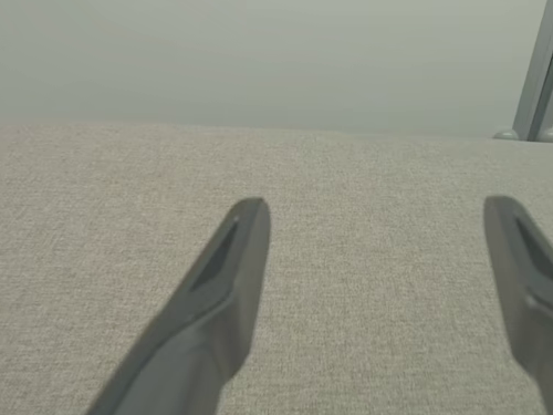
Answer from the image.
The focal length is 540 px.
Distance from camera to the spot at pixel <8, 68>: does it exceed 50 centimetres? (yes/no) yes
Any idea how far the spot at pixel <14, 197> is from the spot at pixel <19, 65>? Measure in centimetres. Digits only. 44.3
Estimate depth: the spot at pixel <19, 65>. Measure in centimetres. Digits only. 72.9
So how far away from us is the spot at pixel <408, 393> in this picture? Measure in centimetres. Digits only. 22.2
